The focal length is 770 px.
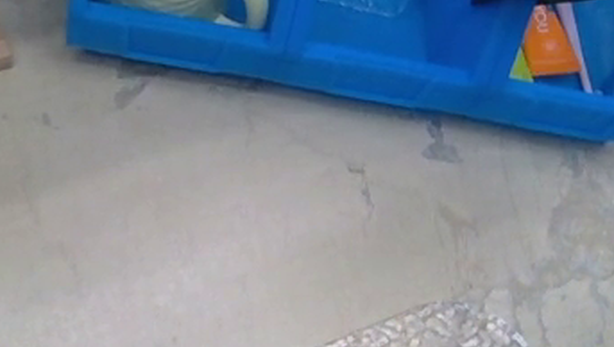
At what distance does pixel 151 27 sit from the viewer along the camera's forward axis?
0.548m

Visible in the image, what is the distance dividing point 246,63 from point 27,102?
0.526ft

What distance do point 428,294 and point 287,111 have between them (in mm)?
171

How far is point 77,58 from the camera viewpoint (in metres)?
0.567

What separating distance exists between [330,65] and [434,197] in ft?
0.409

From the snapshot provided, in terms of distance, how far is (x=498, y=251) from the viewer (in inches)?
23.24

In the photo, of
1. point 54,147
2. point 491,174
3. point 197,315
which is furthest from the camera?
point 491,174

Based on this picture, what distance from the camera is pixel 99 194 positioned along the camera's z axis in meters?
0.508

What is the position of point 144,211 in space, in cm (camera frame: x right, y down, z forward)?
(-11.0, 2.5, 51.1)

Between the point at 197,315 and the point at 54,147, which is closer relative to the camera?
the point at 197,315

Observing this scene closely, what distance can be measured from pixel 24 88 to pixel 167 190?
12.9cm

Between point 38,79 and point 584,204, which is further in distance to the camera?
point 584,204

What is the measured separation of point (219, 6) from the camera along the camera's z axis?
570 mm

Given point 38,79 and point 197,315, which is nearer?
point 197,315

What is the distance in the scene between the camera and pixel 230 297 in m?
0.496

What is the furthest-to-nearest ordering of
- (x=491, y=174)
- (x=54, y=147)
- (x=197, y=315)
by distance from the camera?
1. (x=491, y=174)
2. (x=54, y=147)
3. (x=197, y=315)

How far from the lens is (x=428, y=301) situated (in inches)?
21.49

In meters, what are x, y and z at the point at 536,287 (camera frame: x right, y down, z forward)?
(0.160, 0.083, 0.583)

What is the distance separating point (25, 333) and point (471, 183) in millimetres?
353

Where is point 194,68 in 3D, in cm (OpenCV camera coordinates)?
(-8.5, -7.7, 58.0)

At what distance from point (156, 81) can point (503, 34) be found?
0.806ft

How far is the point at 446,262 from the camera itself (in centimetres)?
56.9

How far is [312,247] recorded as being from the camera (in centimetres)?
53.9
